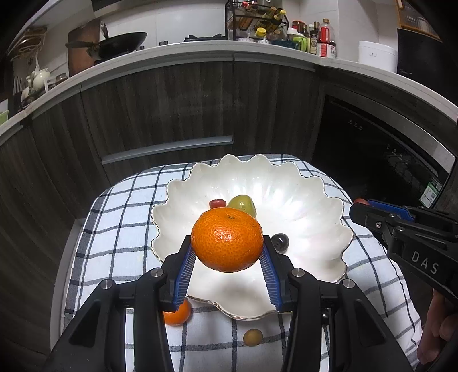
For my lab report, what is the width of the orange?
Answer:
approximately 4.3 cm
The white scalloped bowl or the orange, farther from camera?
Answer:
the white scalloped bowl
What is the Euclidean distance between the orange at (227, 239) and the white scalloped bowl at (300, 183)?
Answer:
approximately 25.6 cm
